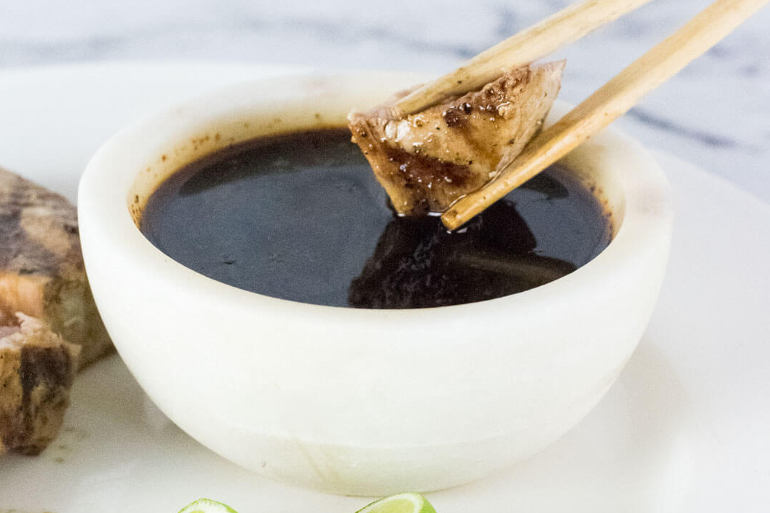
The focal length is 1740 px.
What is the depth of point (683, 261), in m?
0.36
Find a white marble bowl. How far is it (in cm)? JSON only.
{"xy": [363, 356], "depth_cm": 28.3}
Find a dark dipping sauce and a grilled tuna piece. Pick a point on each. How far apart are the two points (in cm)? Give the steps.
Dark dipping sauce: at (357, 230), depth ≈ 32.4 cm
Grilled tuna piece: at (456, 137), depth ≈ 31.7 cm
Gap in the image plane ≈ 2.5 cm
Depth gap = 32.4 - 31.7 = 0.7 cm
Straight-line distance = √(gap in the image plane² + depth gap²) = √(2.5² + 0.7²) = 2.6 cm
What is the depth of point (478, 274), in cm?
30.9
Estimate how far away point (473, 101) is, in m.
0.32
